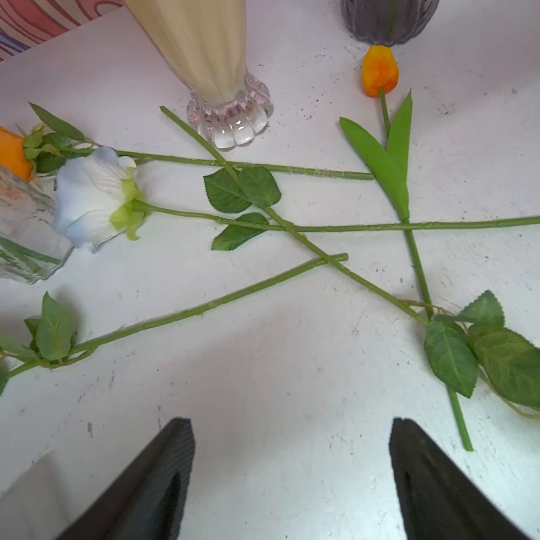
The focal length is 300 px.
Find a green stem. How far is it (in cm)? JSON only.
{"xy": [153, 323], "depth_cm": 25.1}
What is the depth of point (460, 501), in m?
0.062
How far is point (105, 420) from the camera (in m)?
0.233
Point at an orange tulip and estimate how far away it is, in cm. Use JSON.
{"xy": [378, 64], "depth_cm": 28.4}
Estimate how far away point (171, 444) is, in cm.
8.2
